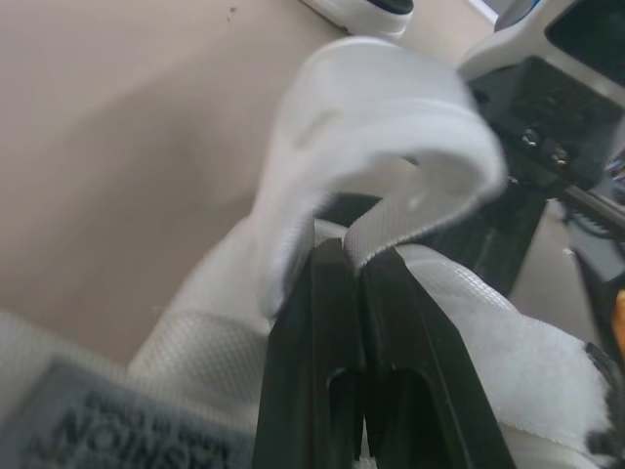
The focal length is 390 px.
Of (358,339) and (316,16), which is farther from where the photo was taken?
(316,16)

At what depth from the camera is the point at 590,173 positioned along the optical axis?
0.10 metres

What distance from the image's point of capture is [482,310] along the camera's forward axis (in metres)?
0.08

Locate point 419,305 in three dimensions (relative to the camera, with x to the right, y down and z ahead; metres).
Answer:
(0.019, 0.013, 0.069)

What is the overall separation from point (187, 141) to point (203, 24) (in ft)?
0.25

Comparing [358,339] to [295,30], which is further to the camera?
[295,30]

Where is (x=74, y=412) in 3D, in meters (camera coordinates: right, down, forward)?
(-0.039, 0.030, 0.062)

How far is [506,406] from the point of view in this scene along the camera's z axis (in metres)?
0.07

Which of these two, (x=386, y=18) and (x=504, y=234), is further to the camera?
(x=386, y=18)

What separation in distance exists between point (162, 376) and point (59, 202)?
0.07m

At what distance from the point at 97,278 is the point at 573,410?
116mm

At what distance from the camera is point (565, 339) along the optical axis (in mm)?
82

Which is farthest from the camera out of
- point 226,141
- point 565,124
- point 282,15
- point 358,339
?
point 282,15

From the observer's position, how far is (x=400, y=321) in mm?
64

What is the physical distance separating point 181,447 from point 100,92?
0.411ft

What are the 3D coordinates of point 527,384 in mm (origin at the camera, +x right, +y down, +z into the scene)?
(43, 30, 76)

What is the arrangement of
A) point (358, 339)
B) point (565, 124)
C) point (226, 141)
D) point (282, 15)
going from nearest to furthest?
point (358, 339) → point (565, 124) → point (226, 141) → point (282, 15)

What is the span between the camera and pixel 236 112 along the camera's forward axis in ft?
0.54

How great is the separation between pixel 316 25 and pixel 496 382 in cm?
24.0

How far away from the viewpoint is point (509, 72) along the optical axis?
0.377 ft

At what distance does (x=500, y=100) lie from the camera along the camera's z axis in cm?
11.0

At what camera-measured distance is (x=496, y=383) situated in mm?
76

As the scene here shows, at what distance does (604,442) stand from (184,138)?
0.481 ft
